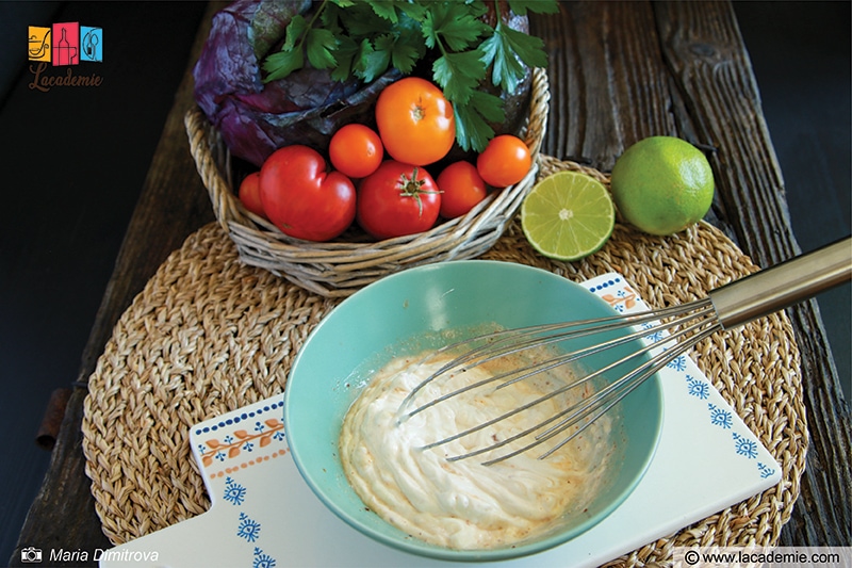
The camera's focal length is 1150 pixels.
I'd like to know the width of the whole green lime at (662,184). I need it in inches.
2.3 inches
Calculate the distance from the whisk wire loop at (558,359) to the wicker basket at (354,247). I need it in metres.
0.163 metres
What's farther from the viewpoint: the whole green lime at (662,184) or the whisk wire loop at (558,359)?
the whole green lime
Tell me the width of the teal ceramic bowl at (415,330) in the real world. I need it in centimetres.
18.5 centimetres
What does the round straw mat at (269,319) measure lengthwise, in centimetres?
38.5 centimetres
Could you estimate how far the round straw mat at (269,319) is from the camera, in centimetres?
65.7 centimetres
